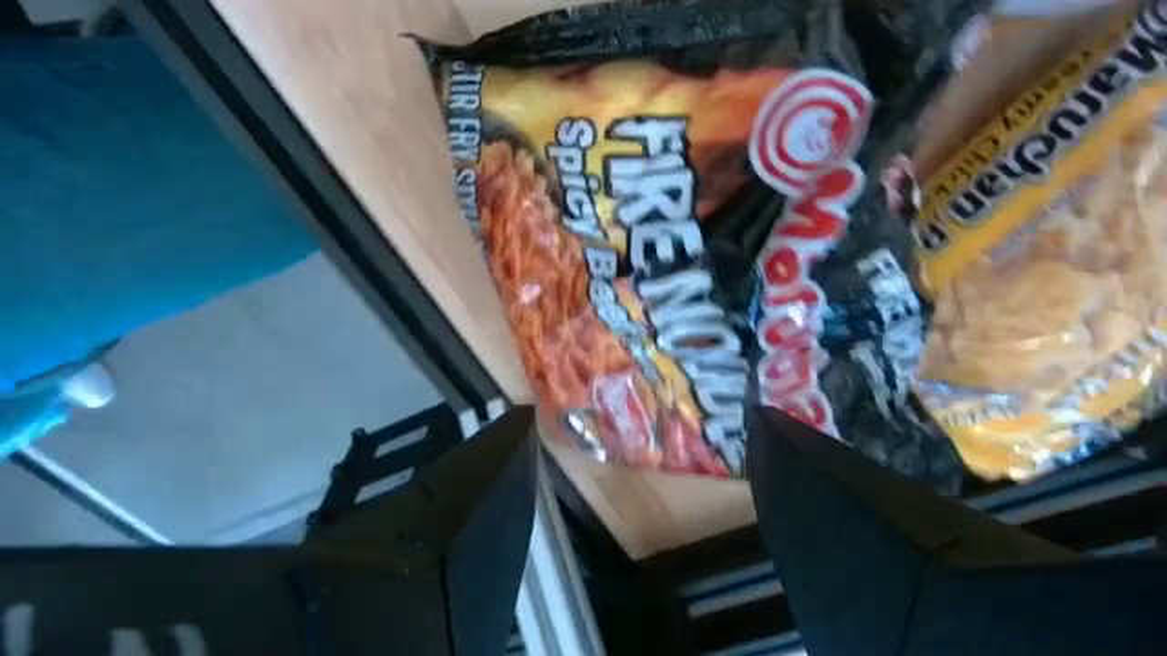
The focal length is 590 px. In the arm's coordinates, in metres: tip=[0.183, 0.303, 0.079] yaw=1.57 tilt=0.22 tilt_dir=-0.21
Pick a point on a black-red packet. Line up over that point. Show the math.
Black-red packet: at (684, 274)
Where the gripper would land: (653, 322)
Gap right in the picture: about 0.006 m
Gap up in the picture: about 0.013 m
Picture right, in the arm's axes = (cos(yaw), sin(yaw)) = (cos(1.57), sin(1.57)) = (0.001, 1.000)
Picture up, in the arm's axes = (-sin(yaw), cos(yaw)) = (-1.000, 0.001)
Move = gap right * picture right + gap up * picture up = 0.006 * (0.001, 1.000) + 0.013 * (-1.000, 0.001) = (-0.013, 0.006) m
Goal = tip + move = (0.183, 0.303) + (-0.013, 0.006) = (0.170, 0.309) m
Distance to move = sqrt((-0.013)^2 + 0.006^2) = 0.014 m
Lined up to begin with (within 0.02 m)? 0.014 < 0.02, so yes
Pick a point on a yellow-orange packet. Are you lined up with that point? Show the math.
Yellow-orange packet: at (1056, 274)
Where the gripper would land: (653, 322)
Gap right in the picture: about 0.097 m
Gap up in the picture: about 0.010 m
Picture right, in the arm's axes = (cos(yaw), sin(yaw)) = (cos(1.57), sin(1.57)) = (0.001, 1.000)
Picture up, in the arm's axes = (-sin(yaw), cos(yaw)) = (-1.000, 0.001)
Move = gap right * picture right + gap up * picture up = 0.097 * (0.001, 1.000) + 0.010 * (-1.000, 0.001) = (-0.010, 0.097) m
Goal = tip + move = (0.183, 0.303) + (-0.010, 0.097) = (0.173, 0.400) m
Distance to move = sqrt((-0.010)^2 + 0.097^2) = 0.098 m
Lined up (within 0.02 m)? 0.098 >= 0.02, so no
